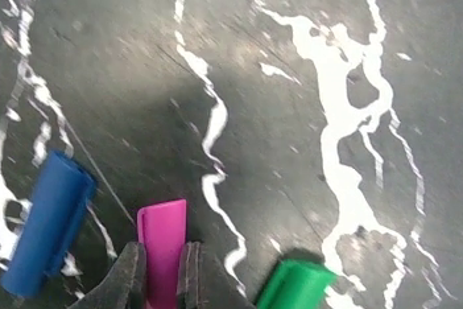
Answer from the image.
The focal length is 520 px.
If the blue cap at (62, 193) tows the green cap at (292, 296) behind it, which way is the pair heading in the image, left or right?
left
If a tool sweeps the purple pen cap at (162, 219) rightward in the camera image, does the purple pen cap at (162, 219) get closer to the green cap at (292, 296)?
yes
If you pan a magnifier upward starting at the photo's bottom edge, which of the purple pen cap at (162, 219) or the green cap at (292, 296) does it pass over first?
the green cap
Imagine a barrier running down the left edge of the frame. Which would be nearer to it sideways, the purple pen cap at (162, 219) or the blue cap at (62, 193)?
the blue cap
Picture a shutter sliding up over the image from the bottom. Which gets covered first: the green cap at (292, 296) or the purple pen cap at (162, 219)?
the green cap
